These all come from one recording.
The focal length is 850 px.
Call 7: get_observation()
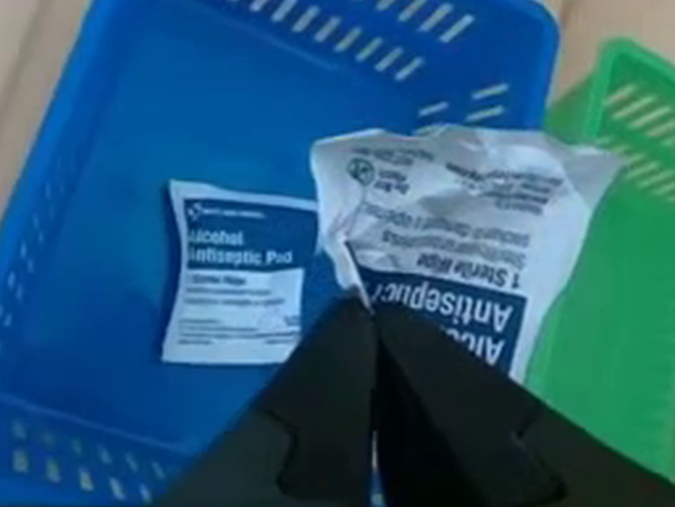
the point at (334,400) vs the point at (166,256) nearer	point at (334,400)
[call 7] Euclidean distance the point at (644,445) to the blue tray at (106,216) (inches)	7.6
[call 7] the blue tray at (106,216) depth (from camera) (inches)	8.8
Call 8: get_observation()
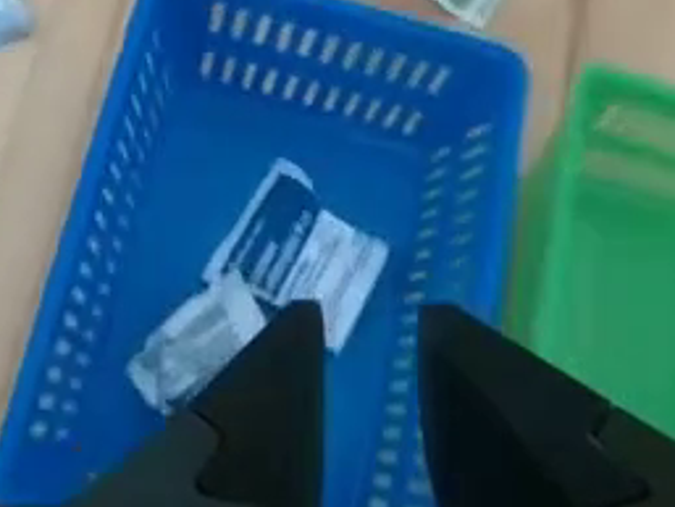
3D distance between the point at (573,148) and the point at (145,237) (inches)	5.2
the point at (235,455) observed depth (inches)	2.6
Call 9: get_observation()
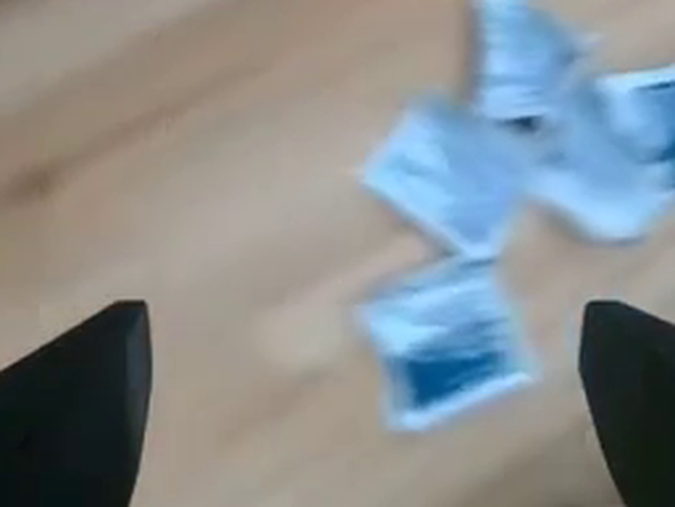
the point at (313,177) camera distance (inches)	10.4
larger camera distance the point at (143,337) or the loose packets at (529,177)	loose packets at (529,177)
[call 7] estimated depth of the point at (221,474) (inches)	2.5
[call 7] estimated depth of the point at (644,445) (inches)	11.6
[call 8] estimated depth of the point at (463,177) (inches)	10.2
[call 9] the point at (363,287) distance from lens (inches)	10.6
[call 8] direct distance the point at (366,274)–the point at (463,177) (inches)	1.7
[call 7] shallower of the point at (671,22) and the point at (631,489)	point at (631,489)
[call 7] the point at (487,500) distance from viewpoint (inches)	2.5
